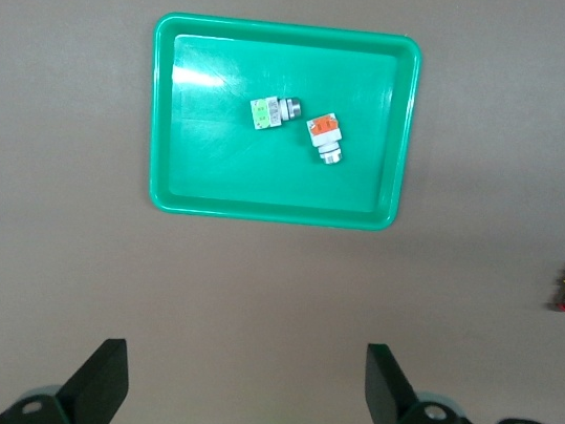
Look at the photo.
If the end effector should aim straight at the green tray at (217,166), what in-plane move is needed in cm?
6.7 cm left / 9.2 cm up
